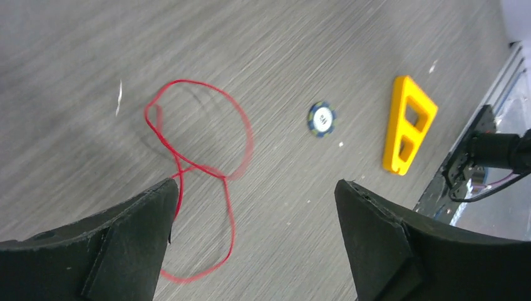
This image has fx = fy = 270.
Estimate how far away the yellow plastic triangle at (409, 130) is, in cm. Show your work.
Real span ≈ 12.6 cm
Opposite edges: (402, 174), (417, 86)
Apparent span = sqrt((417 - 402)^2 + (174 - 86)^2) = 89 px
Depth = focal length * real span / apparent span = 270 * 12.6 / 89 = 38.2 cm
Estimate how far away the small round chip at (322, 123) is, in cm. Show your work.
Real span ≈ 4.0 cm
Opposite edges: (322, 101), (322, 137)
Apparent span = 137 - 101 = 36 px
Depth = focal length * real span / apparent span = 270 * 4.0 / 36 = 30.0 cm
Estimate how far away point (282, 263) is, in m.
0.298
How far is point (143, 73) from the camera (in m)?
0.210
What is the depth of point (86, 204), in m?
0.196
